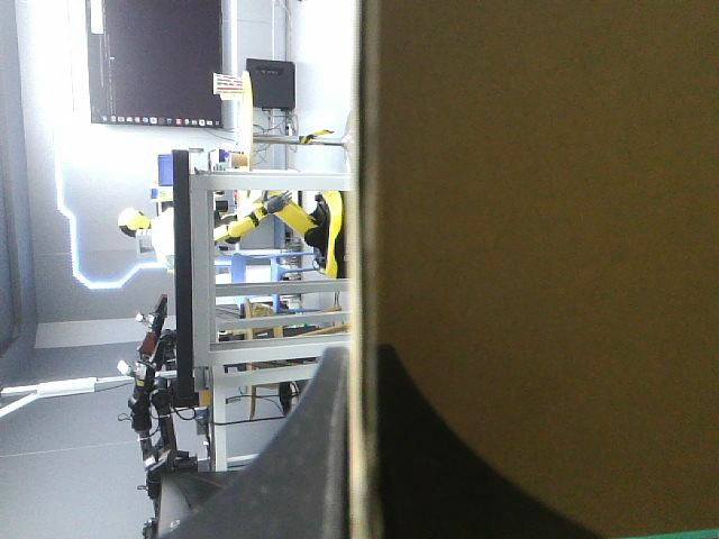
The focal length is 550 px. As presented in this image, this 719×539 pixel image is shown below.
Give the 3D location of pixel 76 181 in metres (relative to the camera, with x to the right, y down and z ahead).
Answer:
(-2.609, -0.568, 5.255)

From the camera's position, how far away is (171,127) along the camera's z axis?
540.1cm

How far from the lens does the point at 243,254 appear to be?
5208 millimetres

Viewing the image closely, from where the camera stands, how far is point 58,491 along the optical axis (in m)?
3.297

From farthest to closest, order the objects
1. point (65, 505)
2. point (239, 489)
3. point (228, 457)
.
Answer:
point (65, 505)
point (228, 457)
point (239, 489)

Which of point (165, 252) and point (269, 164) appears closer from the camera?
point (165, 252)

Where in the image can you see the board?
(538, 225)

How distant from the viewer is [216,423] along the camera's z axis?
2.036 m

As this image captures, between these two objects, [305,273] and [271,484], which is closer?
[271,484]

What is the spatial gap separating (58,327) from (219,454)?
13.444ft

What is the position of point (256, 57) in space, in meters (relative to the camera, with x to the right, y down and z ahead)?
(-0.977, -1.828, 5.530)

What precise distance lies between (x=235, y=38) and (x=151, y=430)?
4.371 metres

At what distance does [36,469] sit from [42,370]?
176.2 centimetres

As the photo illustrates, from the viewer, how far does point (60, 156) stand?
17.029 ft

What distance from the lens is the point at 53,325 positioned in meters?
5.405

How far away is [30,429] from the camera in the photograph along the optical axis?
12.621ft

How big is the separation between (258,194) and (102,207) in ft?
8.198

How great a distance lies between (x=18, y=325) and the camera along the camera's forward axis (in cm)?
512.5
